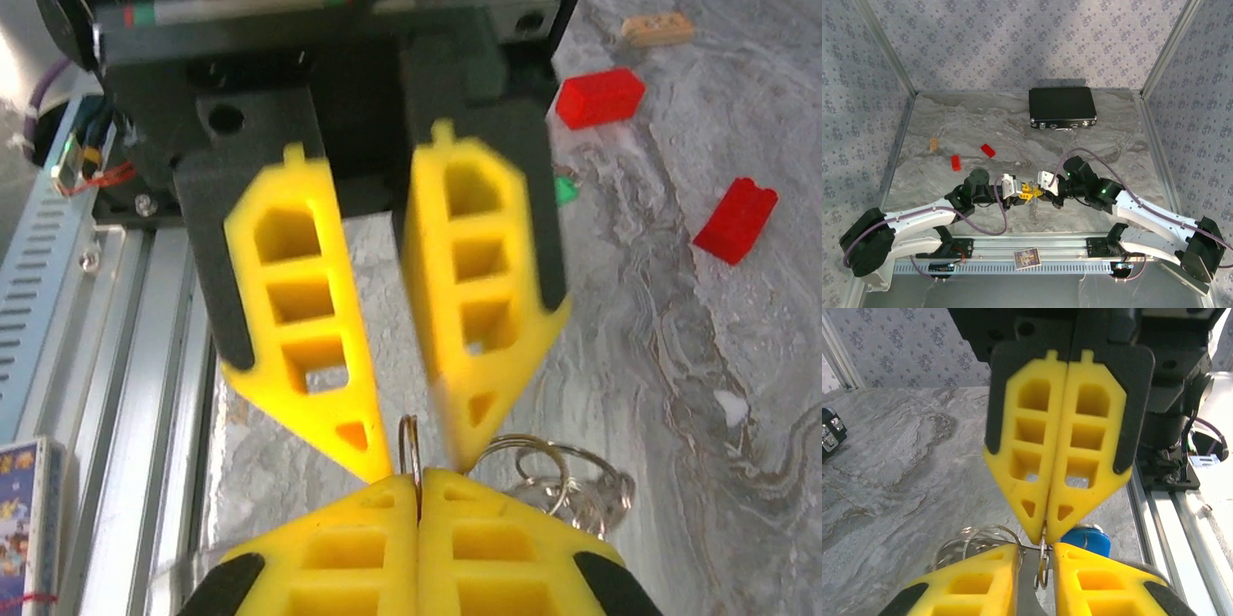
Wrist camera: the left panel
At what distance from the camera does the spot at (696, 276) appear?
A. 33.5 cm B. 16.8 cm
A

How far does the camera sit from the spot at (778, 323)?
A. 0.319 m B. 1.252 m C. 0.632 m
A

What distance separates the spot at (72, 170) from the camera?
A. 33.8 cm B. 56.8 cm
A

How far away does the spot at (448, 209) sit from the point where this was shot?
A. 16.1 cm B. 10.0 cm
B

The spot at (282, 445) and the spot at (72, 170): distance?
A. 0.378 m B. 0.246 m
B

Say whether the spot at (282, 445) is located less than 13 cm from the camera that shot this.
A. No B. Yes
A

